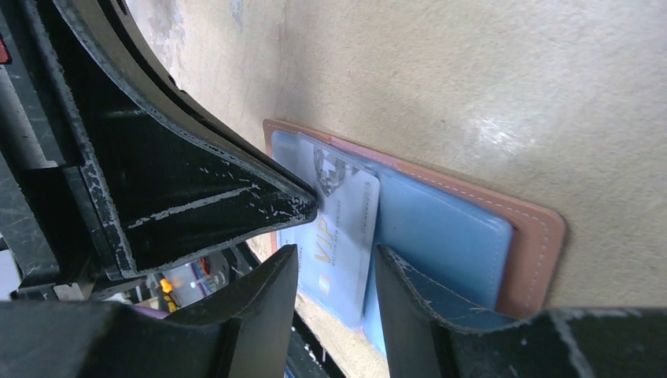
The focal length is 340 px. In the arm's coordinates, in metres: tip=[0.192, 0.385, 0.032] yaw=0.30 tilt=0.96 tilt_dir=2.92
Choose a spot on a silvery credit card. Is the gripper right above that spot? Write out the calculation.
Silvery credit card: pixel (334, 239)
Where the gripper would land: (359, 244)
Error right in the picture: about -0.016 m
Error up in the picture: about -0.005 m
Picture right, in the arm's axes = (cos(yaw), sin(yaw)) = (cos(0.30), sin(0.30)) = (0.955, 0.296)
Picture up, in the arm's axes = (-sin(yaw), cos(yaw)) = (-0.296, 0.955)
Move = error right * picture right + error up * picture up = -0.016 * (0.955, 0.296) + (-0.005) * (-0.296, 0.955) = (-0.014, -0.010) m
Target = tip + move = (0.192, 0.385) + (-0.014, -0.010) = (0.178, 0.375) m
Distance to move = sqrt((-0.014)^2 + (-0.010)^2) = 0.017 m
Lined up (within 0.02 m)? 0.017 < 0.02, so yes
